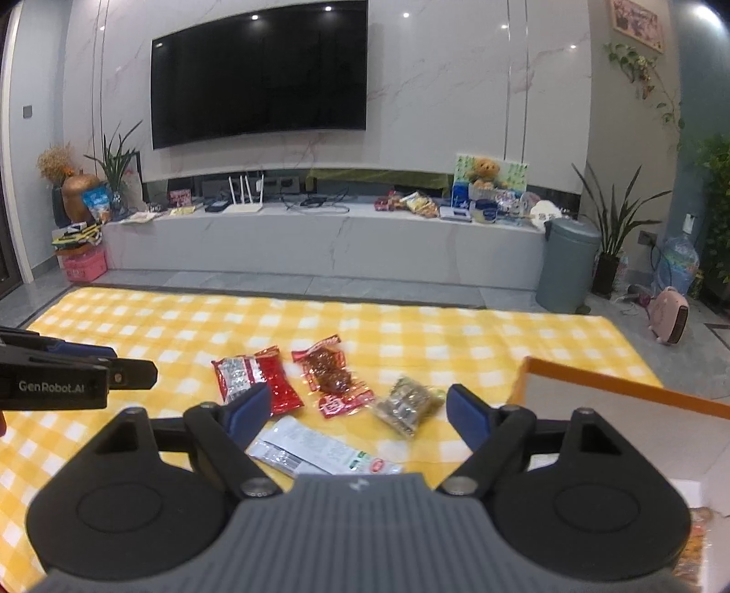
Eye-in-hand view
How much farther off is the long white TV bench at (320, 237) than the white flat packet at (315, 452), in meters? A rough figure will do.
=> 1.2 metres
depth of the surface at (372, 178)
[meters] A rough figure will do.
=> 1.7 metres
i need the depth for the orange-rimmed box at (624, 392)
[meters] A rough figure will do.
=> 0.2 metres
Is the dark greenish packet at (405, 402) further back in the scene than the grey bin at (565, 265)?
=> no
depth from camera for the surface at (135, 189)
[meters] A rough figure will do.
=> 1.7 metres
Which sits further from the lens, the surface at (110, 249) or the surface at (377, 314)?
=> the surface at (110, 249)
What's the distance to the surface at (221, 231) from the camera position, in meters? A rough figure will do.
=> 1.6 metres
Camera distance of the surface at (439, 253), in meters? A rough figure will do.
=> 1.5 metres
